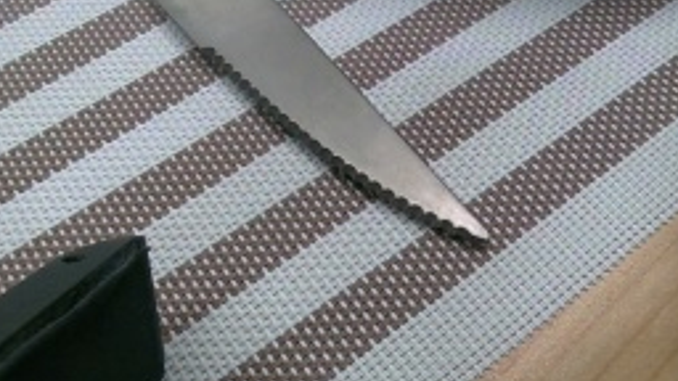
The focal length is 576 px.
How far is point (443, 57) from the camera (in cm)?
12.3
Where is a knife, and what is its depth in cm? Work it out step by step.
Location: (306, 88)
Endpoints: (283, 130), (341, 75)
Size in pixels = sqrt((341 - 283)^2 + (130 - 75)^2) = 80 px
Actual size: about 1.6 cm
Distance = focal length * actual size / size in pixels = 576 * 1.6 / 80 = 11.5 cm
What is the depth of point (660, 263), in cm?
10.3
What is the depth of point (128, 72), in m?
0.124
